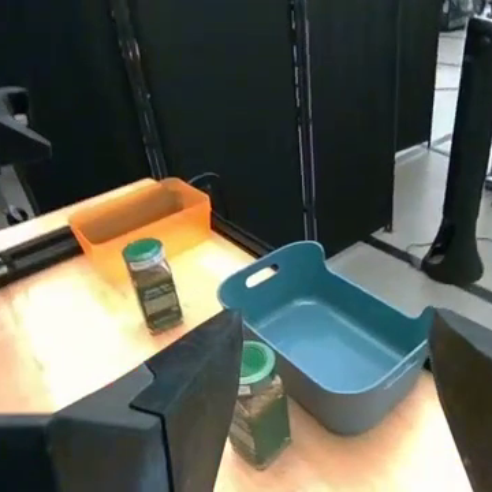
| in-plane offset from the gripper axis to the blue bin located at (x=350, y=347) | 0.05 meters to the right; 0.21 meters down |
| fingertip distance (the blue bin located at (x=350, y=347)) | 0.38 meters |
